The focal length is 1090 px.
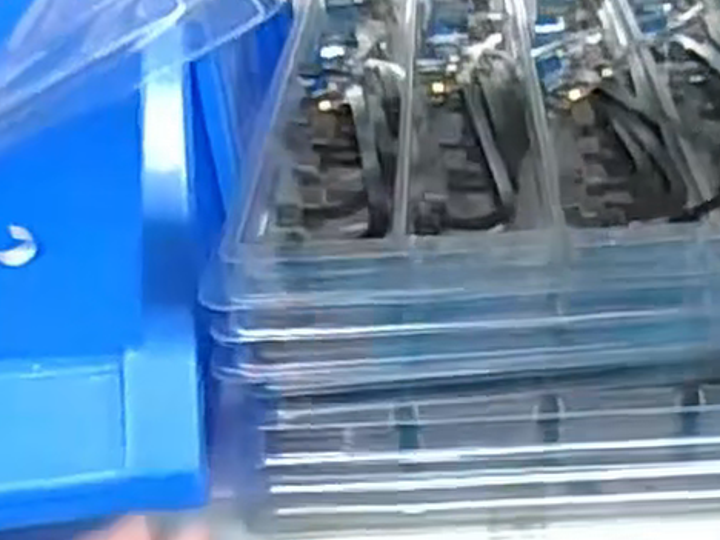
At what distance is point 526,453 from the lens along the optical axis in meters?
0.322

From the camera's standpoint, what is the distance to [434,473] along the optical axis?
325 millimetres

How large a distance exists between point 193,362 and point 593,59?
0.178 meters

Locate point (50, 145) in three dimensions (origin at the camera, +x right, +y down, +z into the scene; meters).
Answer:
(-0.121, -0.051, 0.479)

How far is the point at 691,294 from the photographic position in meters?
0.290

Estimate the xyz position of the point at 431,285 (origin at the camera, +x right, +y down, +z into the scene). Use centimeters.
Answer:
(2.1, 0.4, 30.0)

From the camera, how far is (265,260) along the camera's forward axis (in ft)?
0.944

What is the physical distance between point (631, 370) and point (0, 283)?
0.268 metres

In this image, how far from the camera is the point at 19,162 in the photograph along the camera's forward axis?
0.472 meters

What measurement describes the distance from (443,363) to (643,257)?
6.5 centimetres

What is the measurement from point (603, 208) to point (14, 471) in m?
0.165

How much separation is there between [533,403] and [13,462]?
13.6cm

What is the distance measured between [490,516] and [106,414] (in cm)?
11.3

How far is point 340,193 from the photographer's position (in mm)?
320

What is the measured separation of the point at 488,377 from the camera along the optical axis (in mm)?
314

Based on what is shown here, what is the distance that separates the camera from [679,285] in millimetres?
287

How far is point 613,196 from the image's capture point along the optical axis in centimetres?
30.0

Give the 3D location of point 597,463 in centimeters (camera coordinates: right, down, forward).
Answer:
(7.1, 5.8, 32.2)
